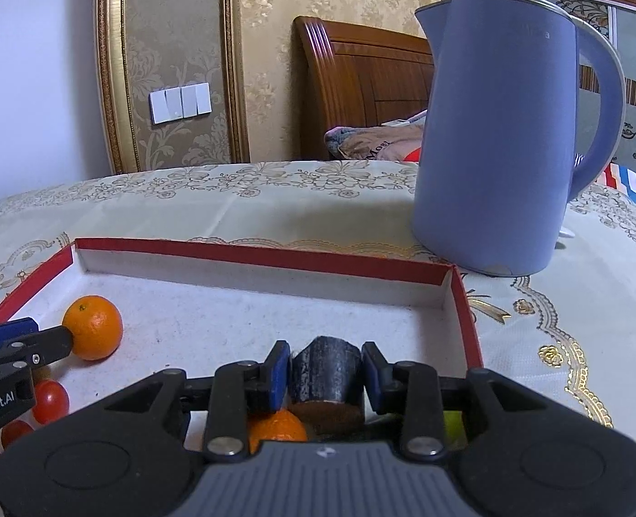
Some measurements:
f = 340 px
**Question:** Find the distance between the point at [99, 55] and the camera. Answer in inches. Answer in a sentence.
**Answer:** Along the camera's viewing axis, the point at [99, 55] is 23.4 in out.

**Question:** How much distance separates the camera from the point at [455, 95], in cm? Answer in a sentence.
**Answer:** From the lens, the point at [455, 95] is about 22.5 cm away.

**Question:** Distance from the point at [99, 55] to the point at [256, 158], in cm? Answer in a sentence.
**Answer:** Taking depth into account, the point at [256, 158] and the point at [99, 55] are 60.3 cm apart.

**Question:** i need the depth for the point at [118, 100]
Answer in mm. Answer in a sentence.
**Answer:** The depth of the point at [118, 100] is 677 mm.

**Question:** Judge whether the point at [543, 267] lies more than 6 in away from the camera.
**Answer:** yes

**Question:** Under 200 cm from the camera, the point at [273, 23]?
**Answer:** yes

